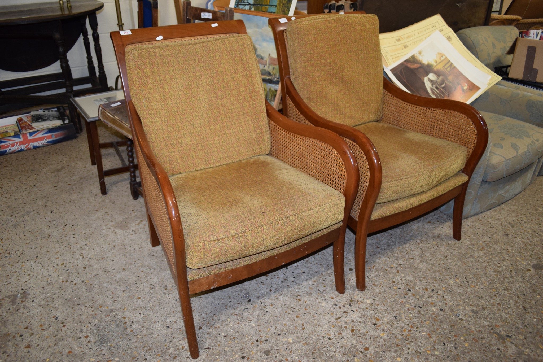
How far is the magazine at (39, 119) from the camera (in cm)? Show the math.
Edge pixels: (17, 124), (66, 114)
True size ~ 36.8 cm
Size in the image = sqrt((66 - 17)**2 + (124 - 114)**2) = 50 px
Focal length ~ 390 px
Depth = focal length * true size / size in the image = 390 * 36.8 / 50 = 287.0 cm
